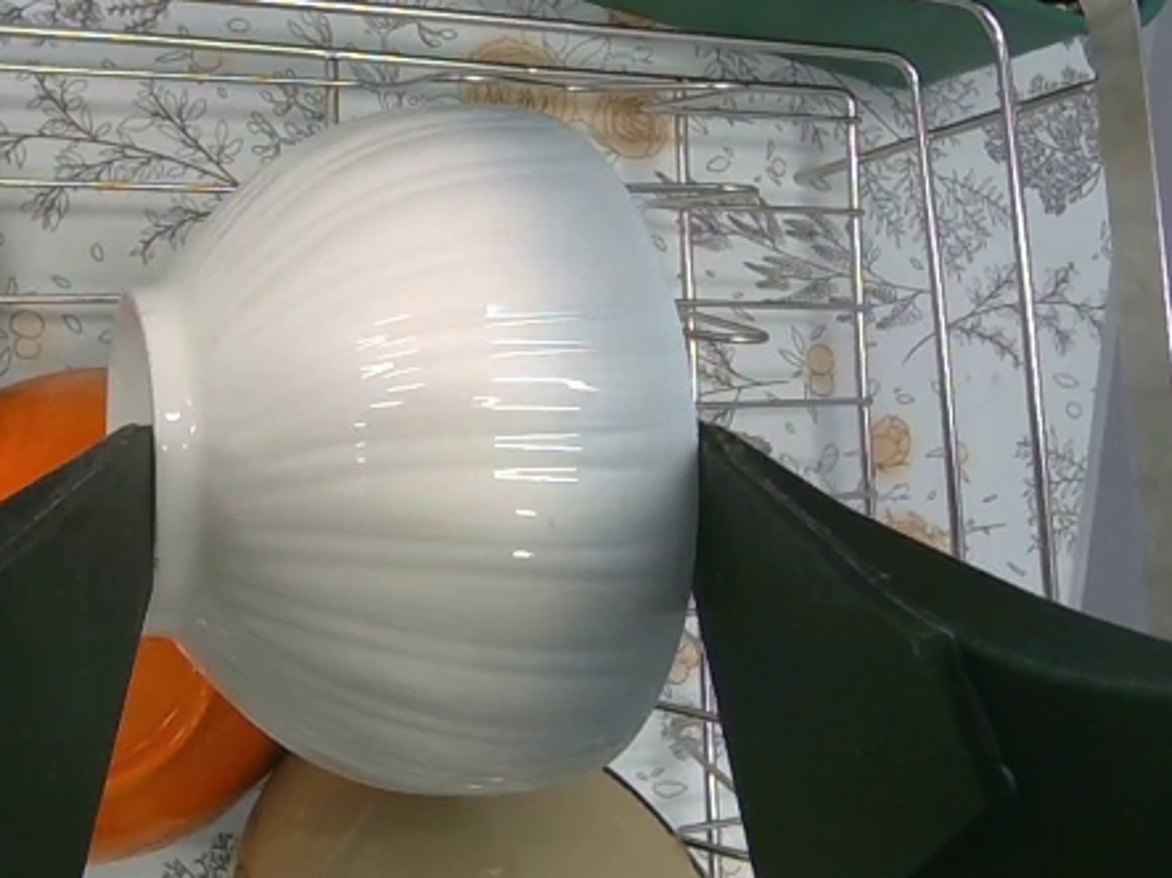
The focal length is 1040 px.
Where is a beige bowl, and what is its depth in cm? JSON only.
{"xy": [339, 858], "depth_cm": 19.6}
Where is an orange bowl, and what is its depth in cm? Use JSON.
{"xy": [186, 755], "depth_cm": 20.8}
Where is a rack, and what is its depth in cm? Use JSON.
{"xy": [281, 64], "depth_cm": 31.1}
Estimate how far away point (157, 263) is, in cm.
29.5
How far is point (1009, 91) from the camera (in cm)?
28.4
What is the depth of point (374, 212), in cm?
13.5
